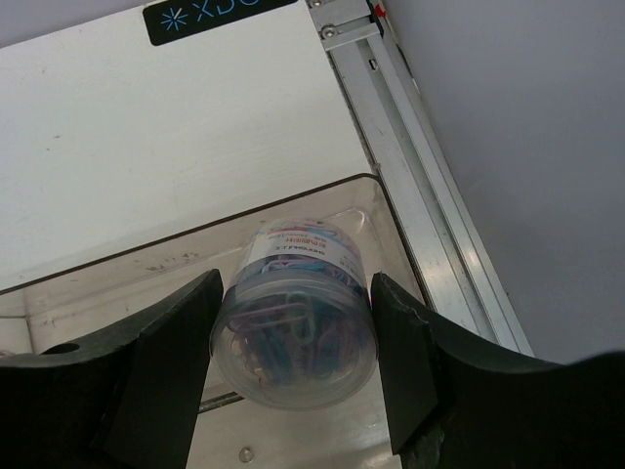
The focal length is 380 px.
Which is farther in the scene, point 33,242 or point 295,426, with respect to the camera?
point 33,242

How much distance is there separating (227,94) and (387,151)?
0.12 m

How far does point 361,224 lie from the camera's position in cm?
24.0

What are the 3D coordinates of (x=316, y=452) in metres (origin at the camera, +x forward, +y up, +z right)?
(0.215, -0.120, 0.002)

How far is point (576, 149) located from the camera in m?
0.17

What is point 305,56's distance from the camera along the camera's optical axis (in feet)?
0.86

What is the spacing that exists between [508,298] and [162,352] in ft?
0.76

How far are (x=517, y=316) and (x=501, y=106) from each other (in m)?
0.13

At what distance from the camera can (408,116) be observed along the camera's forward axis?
0.901 ft

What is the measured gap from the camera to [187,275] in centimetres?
23.6

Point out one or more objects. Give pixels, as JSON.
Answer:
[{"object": "clear plastic tray", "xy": [118, 283]}]

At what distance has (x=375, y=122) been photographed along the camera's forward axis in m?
0.27

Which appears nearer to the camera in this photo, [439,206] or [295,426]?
[295,426]

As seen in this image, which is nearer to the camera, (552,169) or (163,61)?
(552,169)

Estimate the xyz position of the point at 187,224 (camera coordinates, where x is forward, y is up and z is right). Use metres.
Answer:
(0.242, 0.010, -0.079)

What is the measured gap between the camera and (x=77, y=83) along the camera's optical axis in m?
0.27

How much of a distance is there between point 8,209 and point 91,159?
2.46 inches

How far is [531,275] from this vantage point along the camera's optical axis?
0.23 meters
